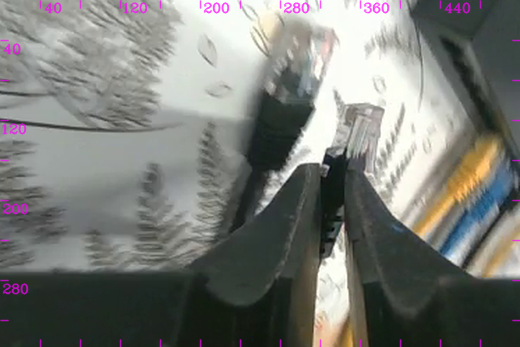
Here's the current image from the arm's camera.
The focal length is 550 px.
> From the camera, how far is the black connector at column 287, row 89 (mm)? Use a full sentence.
The black connector at column 287, row 89 sits 154 millimetres from the camera.
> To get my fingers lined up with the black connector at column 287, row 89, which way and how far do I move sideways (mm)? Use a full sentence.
The horizontal offset in the image from the tool tip to the black connector at column 287, row 89 is 12 millimetres to the left.
